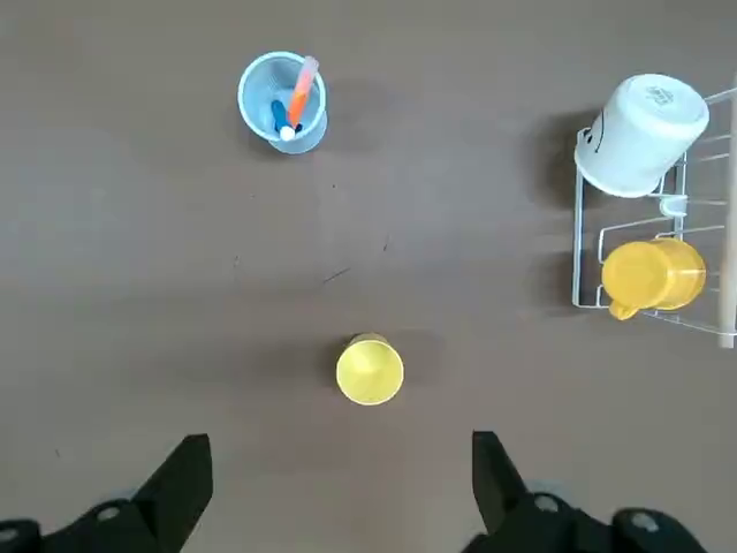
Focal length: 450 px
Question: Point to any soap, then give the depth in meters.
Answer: I can't tell, because I don't see any soap.

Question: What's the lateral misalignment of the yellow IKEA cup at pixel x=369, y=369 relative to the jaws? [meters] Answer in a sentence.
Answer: I'd say 0.006 meters right.

